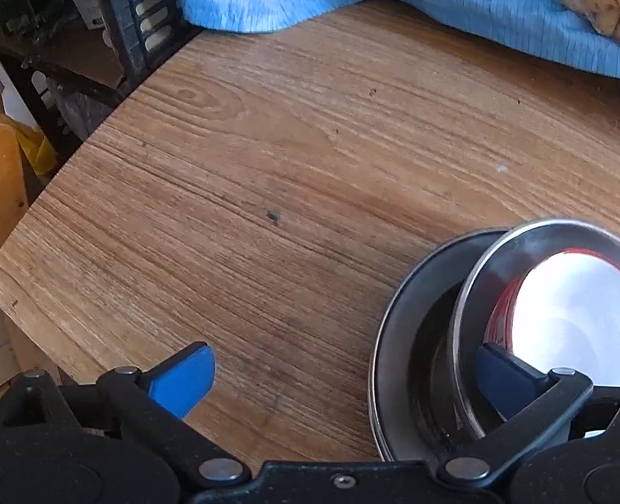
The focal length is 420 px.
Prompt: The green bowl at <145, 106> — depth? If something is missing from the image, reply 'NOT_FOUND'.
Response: NOT_FOUND

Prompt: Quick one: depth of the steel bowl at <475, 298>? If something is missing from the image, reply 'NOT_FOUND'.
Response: 16.4 cm

